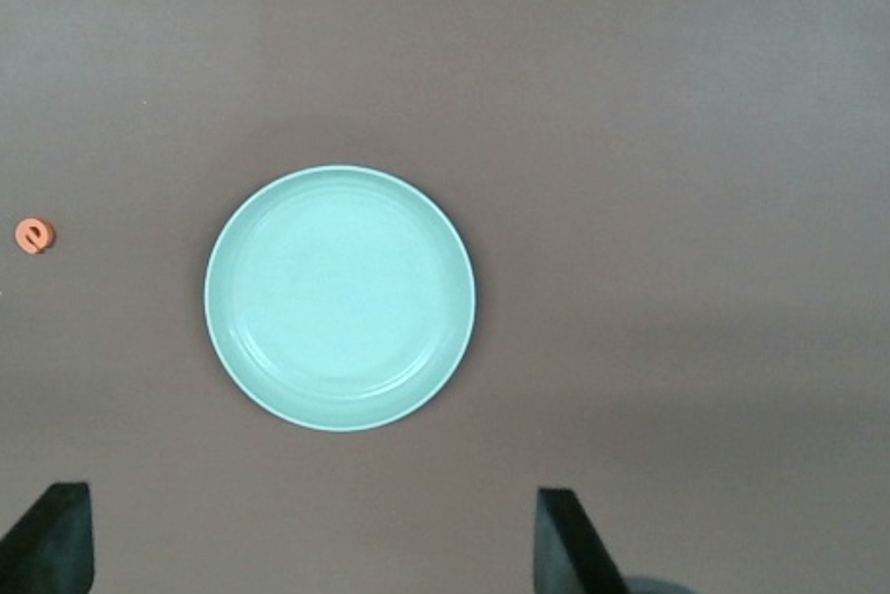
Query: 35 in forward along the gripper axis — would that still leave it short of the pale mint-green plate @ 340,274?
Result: No
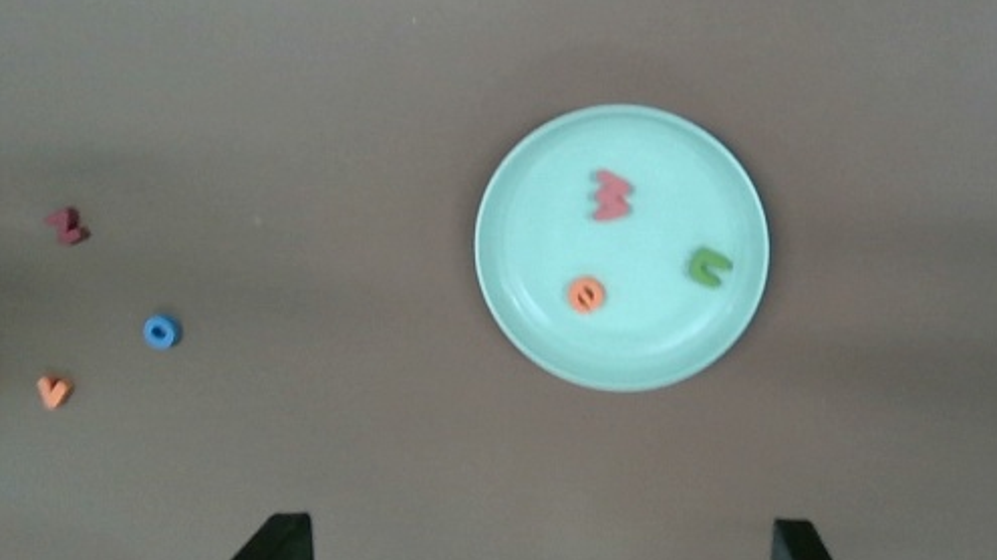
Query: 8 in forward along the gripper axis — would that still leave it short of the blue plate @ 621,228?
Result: Yes
